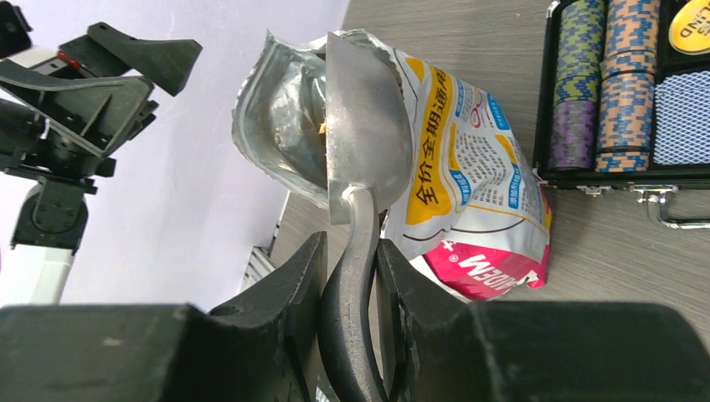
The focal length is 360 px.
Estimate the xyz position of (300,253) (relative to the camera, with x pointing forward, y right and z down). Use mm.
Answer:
(121, -19, 17)

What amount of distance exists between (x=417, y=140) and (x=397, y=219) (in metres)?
0.06

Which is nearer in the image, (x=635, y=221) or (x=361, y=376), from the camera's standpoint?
(x=361, y=376)

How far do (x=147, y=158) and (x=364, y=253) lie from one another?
2.362 ft

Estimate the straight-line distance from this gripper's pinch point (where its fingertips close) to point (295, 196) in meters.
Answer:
0.68

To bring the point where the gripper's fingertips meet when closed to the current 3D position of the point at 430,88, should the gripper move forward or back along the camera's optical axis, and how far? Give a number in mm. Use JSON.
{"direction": "forward", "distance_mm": 98}

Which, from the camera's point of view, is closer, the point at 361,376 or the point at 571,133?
the point at 361,376

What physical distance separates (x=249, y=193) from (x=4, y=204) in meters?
0.42

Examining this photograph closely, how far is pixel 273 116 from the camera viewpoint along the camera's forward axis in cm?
35.1

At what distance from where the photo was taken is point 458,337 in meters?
0.04

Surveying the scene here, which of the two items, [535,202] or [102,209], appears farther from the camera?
[102,209]

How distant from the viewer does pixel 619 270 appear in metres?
0.34

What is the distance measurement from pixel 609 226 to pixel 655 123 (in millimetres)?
102

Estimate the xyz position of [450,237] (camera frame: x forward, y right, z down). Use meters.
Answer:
(0.284, 0.074, 0.028)

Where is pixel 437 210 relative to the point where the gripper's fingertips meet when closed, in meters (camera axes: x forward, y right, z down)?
(0.103, 0.059, -0.011)

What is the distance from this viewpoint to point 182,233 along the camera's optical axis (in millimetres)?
796

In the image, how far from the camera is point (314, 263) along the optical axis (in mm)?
112

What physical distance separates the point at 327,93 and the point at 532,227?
0.779ft

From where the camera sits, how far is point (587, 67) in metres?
0.35

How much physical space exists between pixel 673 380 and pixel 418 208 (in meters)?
0.22

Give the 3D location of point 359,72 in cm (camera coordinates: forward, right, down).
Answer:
(16.3, 0.1, -5.8)

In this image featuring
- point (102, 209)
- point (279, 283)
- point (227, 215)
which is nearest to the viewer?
point (279, 283)

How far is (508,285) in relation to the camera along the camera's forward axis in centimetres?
35.8

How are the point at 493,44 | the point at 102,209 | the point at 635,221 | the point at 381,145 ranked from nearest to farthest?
the point at 381,145
the point at 635,221
the point at 493,44
the point at 102,209

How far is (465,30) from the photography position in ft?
1.72

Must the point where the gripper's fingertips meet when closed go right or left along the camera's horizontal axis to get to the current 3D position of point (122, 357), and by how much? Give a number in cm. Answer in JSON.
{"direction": "left", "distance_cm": 1.7}

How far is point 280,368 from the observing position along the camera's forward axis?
0.206 ft
